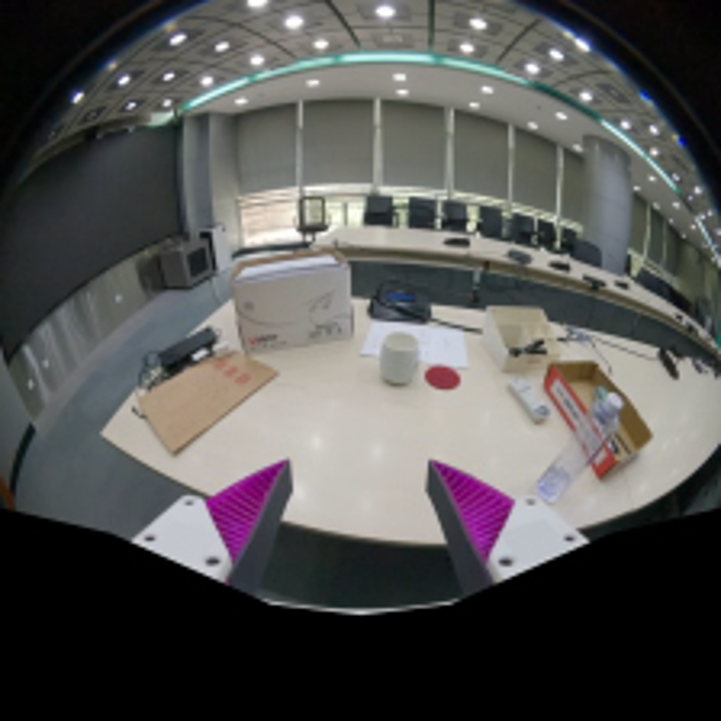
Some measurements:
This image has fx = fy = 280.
For this photo, is the small white cup near [400, 358] or the white box-shaped machine near [291, 307] closer to the camera?
The small white cup
Between the small white cup near [400, 358] and the orange-red carton near [590, 410], how far is it? No need to be exact. Write numbers in words.
Forty centimetres
How far back from the lens is the beige box near [516, 333]? No need to be exact. Write numbers in words.
Seventy-five centimetres
Depth check: which is nearer the camera, the orange-red carton near [590, 410] or the pale table near [339, 436]?
The orange-red carton
